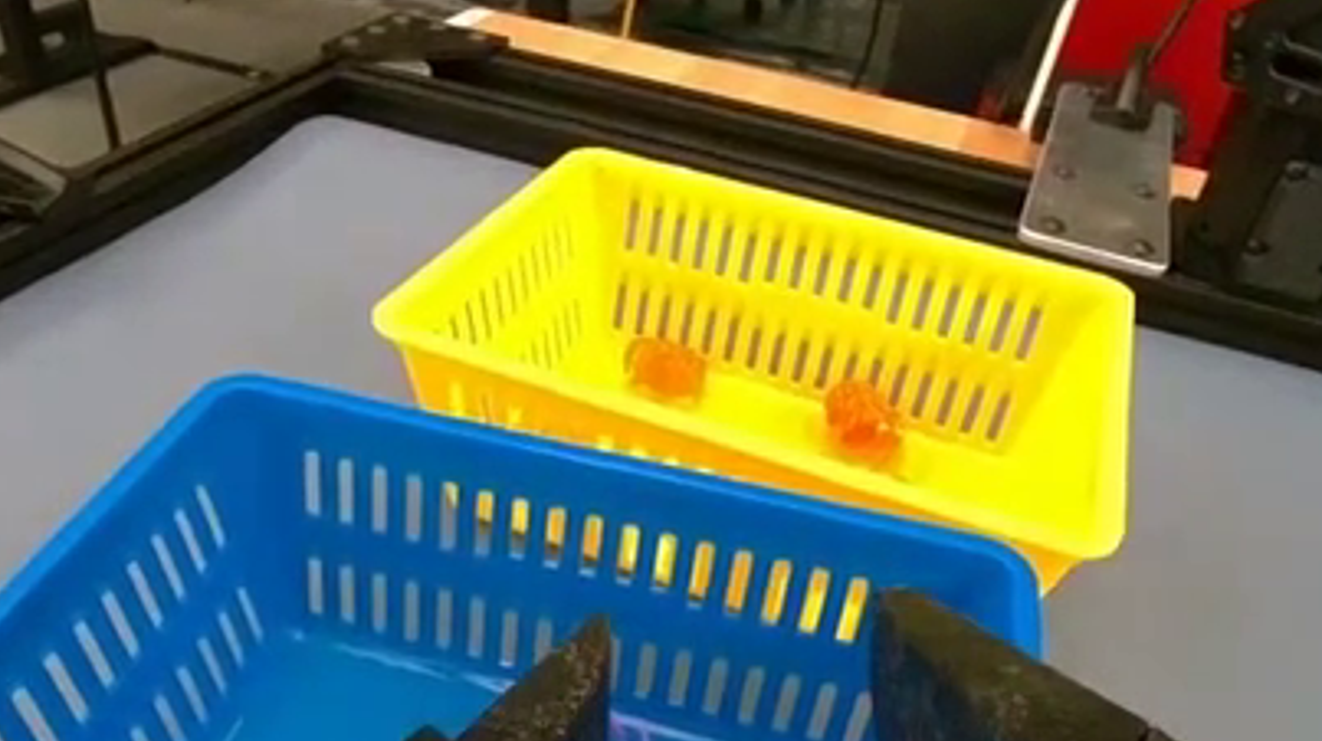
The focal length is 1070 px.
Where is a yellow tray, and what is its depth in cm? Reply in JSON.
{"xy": [775, 345], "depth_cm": 30.3}
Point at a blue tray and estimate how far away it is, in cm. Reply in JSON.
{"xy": [188, 677], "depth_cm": 19.2}
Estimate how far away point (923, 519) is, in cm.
19.0
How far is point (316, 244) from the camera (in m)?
0.354
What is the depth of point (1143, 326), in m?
0.359
